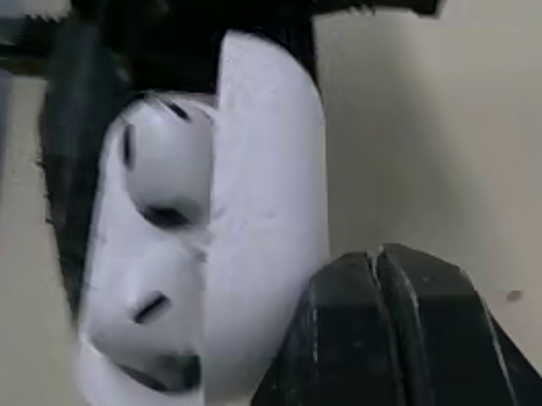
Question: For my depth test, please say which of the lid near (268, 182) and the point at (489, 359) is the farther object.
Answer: the lid near (268, 182)

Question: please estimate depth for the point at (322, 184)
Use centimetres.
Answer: 10.0cm

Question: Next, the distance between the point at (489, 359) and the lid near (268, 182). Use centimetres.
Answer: 3.4cm

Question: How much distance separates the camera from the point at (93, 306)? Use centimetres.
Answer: 8.9cm

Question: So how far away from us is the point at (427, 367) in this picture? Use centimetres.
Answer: 6.8cm

